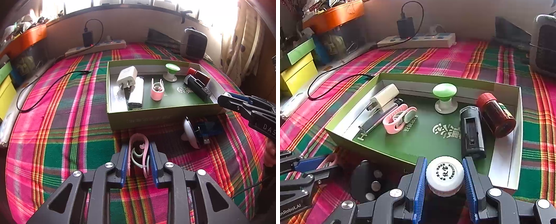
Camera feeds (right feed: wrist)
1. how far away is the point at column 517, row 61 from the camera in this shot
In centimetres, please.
About 32.3 centimetres.
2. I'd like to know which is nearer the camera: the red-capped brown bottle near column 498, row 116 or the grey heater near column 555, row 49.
The red-capped brown bottle.
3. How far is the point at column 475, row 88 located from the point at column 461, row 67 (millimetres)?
About 120 millimetres.
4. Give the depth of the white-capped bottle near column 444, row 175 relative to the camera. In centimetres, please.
About 10.3 centimetres.
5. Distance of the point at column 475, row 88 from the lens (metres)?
About 0.224 metres.
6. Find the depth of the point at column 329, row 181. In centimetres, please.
About 16.3 centimetres.
